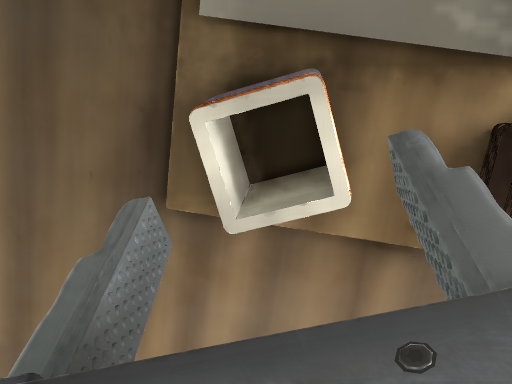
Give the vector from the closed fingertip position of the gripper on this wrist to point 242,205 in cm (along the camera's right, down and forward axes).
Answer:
(-1.2, 0.6, 7.4)

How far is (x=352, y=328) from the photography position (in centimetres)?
6.5

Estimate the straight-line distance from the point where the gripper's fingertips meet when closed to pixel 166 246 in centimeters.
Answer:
3.9

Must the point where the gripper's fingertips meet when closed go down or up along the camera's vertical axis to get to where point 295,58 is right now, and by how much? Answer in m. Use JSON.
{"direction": "up", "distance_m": 0.067}

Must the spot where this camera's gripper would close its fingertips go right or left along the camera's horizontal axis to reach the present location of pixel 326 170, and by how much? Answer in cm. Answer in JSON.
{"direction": "right", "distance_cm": 3.0}

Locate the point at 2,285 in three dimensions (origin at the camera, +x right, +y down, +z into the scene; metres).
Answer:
(-0.164, 0.060, 0.317)

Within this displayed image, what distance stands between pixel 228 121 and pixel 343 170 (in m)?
0.075

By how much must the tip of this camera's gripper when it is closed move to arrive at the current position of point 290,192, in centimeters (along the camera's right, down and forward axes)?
(1.1, 0.0, 7.2)

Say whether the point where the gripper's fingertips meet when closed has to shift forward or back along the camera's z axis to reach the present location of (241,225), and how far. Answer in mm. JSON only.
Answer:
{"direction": "forward", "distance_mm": 57}

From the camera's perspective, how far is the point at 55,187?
0.964ft

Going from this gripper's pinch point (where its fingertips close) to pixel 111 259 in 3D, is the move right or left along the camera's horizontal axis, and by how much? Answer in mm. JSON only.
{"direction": "left", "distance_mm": 43}

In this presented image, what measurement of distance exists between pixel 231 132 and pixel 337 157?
7.0cm

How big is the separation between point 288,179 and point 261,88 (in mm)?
66

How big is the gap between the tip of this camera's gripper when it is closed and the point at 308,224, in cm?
11.6

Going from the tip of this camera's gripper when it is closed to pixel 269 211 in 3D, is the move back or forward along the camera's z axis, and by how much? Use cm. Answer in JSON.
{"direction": "forward", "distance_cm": 5.4}

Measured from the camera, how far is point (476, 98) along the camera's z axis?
241 millimetres

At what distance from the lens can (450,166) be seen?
0.827 feet

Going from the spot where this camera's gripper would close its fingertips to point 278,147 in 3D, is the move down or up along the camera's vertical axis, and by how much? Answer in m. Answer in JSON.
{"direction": "up", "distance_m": 0.024}

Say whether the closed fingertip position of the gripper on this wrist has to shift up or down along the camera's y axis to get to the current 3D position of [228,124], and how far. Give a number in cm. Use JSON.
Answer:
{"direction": "up", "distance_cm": 3.5}

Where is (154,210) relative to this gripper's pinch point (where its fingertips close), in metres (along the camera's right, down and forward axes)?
(-0.038, 0.005, 0.002)
